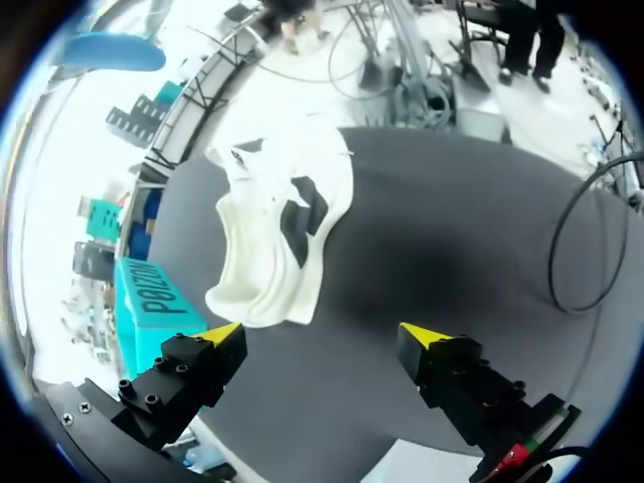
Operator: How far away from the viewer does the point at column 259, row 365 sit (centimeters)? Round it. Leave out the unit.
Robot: 29
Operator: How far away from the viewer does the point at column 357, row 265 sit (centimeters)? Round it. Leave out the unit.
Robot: 25
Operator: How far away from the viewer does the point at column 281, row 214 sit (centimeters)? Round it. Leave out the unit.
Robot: 21
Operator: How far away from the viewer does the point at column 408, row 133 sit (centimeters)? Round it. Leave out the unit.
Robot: 24
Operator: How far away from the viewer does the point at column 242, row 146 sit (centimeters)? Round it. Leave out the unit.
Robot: 43
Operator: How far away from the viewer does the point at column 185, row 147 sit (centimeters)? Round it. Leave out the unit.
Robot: 240
